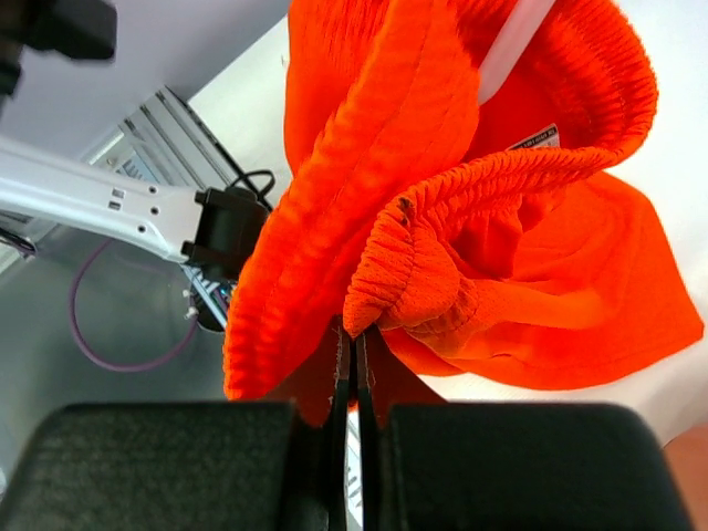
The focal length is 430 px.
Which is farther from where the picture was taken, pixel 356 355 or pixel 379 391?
pixel 356 355

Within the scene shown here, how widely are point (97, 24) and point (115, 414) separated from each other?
114mm

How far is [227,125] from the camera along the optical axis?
0.583m

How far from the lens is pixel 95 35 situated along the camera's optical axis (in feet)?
0.353

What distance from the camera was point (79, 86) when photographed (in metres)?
0.542

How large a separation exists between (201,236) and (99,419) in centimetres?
37.3

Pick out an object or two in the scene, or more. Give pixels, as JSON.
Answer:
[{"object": "pale hanger bar", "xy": [511, 38]}, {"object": "waistband", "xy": [412, 271]}]

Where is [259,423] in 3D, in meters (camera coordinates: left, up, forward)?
(0.008, -0.012, 0.034)

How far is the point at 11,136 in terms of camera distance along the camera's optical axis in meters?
0.531

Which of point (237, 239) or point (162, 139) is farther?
point (162, 139)

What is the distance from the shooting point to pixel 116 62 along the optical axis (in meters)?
0.549

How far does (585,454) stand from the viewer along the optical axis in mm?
32

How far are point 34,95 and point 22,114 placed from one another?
2.9 cm

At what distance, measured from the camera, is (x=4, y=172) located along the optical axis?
0.306m

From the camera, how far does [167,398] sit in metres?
0.511

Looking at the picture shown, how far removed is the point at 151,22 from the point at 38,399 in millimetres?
499

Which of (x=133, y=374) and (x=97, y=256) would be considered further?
(x=97, y=256)

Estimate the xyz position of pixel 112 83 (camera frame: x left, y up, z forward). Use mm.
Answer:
(325, 246, 565)
